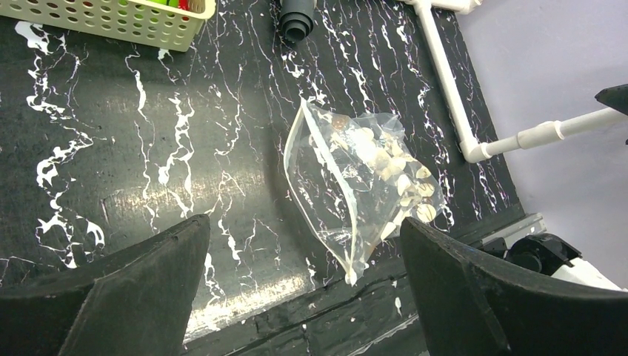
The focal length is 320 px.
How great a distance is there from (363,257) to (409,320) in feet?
0.53

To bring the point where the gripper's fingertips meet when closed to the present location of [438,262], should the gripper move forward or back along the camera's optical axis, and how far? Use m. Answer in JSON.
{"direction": "back", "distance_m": 0.045}

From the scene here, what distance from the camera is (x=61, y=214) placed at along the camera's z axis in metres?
0.31

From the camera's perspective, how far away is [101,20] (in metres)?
0.34

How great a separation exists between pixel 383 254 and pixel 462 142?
0.32m

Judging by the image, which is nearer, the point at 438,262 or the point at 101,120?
the point at 438,262

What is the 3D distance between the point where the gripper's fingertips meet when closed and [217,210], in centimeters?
26.3

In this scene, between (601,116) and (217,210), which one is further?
(601,116)

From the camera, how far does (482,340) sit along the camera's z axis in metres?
0.08

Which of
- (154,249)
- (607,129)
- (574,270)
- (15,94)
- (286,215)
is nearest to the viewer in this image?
(154,249)

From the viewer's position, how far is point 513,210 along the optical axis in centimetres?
73.9

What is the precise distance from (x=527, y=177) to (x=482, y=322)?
865 millimetres

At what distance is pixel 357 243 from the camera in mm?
400

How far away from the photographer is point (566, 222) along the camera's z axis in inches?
29.02

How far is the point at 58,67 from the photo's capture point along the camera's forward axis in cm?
33.6

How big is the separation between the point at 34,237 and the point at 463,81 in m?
0.82

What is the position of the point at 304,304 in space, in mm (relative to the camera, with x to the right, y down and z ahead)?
(-6, 162, 421)

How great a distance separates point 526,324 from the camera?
0.205 feet

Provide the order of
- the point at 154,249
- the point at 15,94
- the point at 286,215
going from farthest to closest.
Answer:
the point at 286,215 > the point at 15,94 > the point at 154,249

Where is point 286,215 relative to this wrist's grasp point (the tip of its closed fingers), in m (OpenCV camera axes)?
(-0.026, 0.029, 0.285)

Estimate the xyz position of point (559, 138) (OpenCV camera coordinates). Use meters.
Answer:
(0.417, -0.071, 0.525)

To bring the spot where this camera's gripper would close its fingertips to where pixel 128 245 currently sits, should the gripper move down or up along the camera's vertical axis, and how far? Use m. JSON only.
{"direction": "down", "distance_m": 0.049}

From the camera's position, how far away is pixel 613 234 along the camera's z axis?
67.2cm

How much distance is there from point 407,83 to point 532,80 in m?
0.33

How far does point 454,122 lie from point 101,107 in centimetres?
62.9

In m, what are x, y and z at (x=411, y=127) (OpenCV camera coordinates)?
(0.197, -0.103, 0.612)

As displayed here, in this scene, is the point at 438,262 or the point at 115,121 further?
the point at 115,121
